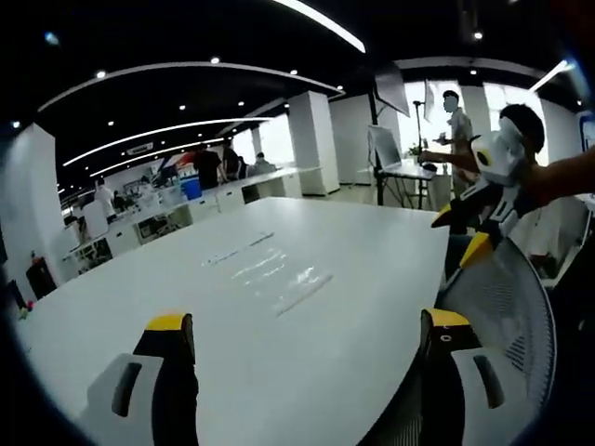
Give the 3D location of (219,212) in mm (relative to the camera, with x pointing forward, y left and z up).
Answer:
(2499, 1120, 150)

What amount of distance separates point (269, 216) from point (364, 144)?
176.92 inches

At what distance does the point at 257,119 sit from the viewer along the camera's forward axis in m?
5.545

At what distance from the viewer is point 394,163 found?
1.020 m

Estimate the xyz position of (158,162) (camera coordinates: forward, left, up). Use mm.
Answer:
(4443, 4247, 1805)

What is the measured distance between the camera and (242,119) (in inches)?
209.61

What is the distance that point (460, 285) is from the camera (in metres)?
0.247

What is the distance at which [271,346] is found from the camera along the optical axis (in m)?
0.274

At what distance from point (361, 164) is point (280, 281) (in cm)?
494.5

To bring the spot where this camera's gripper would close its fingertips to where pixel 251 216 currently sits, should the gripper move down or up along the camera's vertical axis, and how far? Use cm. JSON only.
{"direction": "up", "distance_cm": 8.5}

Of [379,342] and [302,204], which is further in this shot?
[302,204]

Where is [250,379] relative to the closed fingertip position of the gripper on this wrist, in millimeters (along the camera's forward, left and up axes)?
(87, 73, -177)

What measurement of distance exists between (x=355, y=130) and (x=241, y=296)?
5194 mm

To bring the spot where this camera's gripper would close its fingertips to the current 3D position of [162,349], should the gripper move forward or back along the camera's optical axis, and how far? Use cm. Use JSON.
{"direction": "back", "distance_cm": 6.6}

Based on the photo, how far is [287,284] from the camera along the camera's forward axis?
0.434 metres

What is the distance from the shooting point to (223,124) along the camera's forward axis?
18.557ft

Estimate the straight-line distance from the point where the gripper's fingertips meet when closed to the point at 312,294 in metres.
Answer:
0.286

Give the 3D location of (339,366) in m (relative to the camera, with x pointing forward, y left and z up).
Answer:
(0.221, -0.053, -0.203)

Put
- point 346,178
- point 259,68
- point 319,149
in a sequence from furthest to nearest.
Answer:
point 346,178
point 319,149
point 259,68

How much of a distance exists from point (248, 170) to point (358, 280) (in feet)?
14.960

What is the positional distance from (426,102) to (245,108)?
204.49 inches

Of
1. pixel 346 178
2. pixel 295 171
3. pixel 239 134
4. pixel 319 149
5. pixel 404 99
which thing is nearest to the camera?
pixel 404 99

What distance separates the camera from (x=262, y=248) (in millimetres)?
639

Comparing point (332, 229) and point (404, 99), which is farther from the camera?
point (404, 99)

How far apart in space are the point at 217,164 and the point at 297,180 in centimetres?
168.4

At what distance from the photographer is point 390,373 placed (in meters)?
0.188
